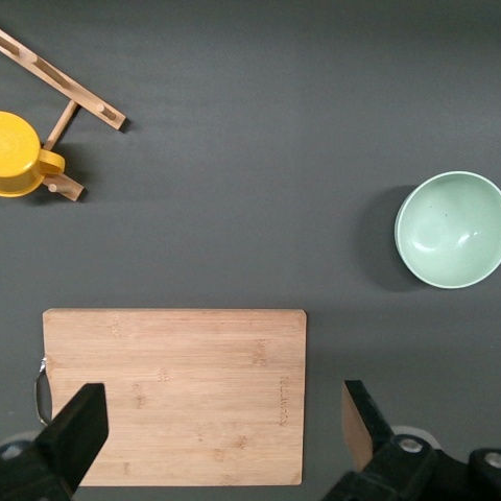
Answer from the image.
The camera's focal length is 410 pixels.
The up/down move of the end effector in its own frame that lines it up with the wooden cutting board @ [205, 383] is 13cm down.
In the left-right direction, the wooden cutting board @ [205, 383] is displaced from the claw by 5cm left.
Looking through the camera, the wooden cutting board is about 52cm away.
